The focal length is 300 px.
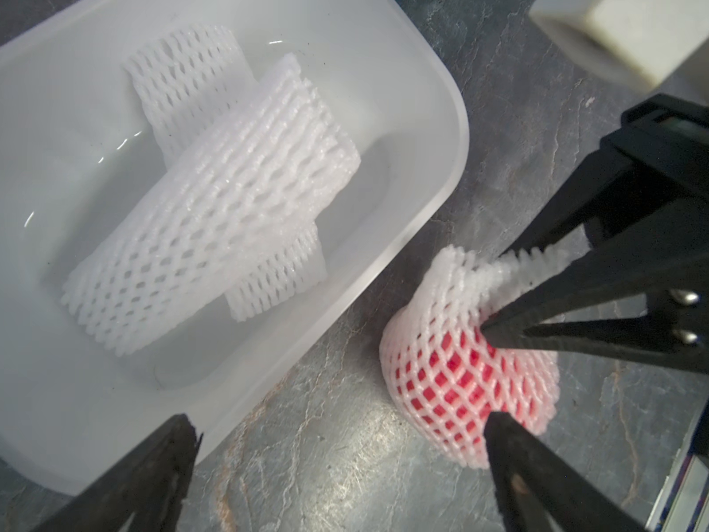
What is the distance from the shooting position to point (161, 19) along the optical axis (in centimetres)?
13.9

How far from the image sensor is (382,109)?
20.2 cm

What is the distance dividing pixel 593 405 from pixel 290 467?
23.9cm

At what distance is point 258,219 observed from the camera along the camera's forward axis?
117mm

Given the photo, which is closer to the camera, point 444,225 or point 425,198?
point 425,198

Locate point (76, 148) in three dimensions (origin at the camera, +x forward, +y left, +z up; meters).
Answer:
(0.150, 0.151, 0.060)

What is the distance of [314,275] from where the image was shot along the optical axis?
0.17 meters

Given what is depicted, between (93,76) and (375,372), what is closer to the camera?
(93,76)

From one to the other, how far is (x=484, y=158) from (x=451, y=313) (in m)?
0.16

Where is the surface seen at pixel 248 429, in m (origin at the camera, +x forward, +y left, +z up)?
(0.179, 0.065, -0.093)

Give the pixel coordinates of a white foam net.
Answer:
(453, 368)

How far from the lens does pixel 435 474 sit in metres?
0.21

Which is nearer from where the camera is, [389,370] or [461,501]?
[389,370]

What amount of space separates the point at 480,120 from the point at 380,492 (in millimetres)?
267

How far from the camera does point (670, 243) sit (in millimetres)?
94

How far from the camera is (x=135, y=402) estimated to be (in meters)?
0.15

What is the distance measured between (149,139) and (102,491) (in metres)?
0.18

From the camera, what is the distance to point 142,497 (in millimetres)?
69
